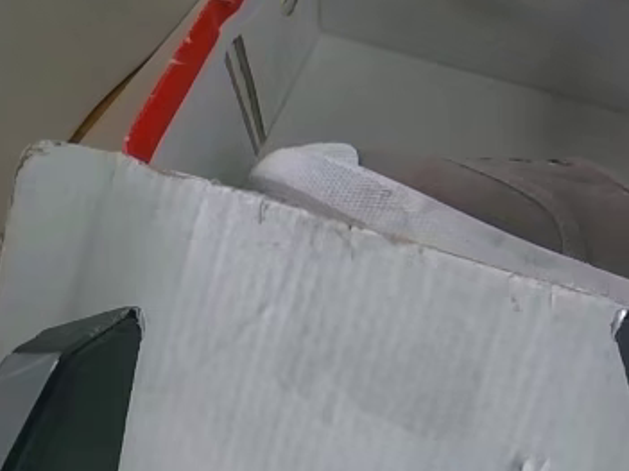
(1) Figure out whether point (533, 4) or point (185, 394) is nearer the camera. Answer in JSON.
Solution: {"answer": "point (185, 394)"}
(2) Could you estimate how far point (368, 280) is from the camera, in inches? Answer in JSON.
Solution: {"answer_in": 5.9}
(3) If you stretched a string from point (430, 20) straight to point (368, 280), how long would it be, in inches? Answer in JSON.
Solution: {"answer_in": 7.4}
(4) From the camera, how far is point (486, 341), in inches? Answer in JSON.
Solution: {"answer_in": 5.6}
(5) delta depth point (430, 20) vs point (405, 462), in inches? Answer in JSON.
Solution: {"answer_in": 6.2}
(6) If I'm looking through this camera, how far away is point (459, 192), in inches? Answer in JSON.
Solution: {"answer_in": 8.0}
